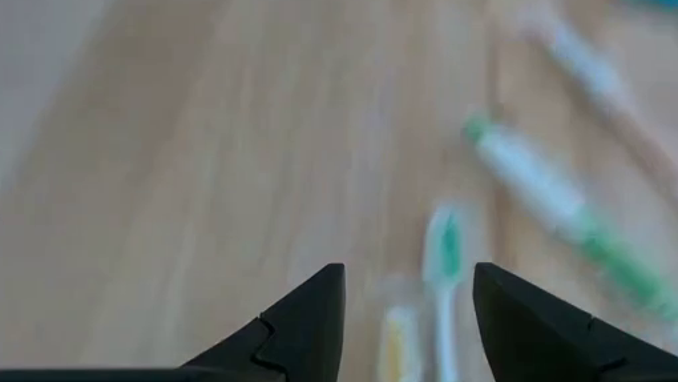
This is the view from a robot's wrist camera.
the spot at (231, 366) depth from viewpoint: 5.9 centimeters
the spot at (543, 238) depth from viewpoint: 18.5 centimeters
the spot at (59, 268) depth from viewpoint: 15.2 centimeters
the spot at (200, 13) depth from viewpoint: 21.8 centimeters
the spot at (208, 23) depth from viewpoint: 21.6 centimeters
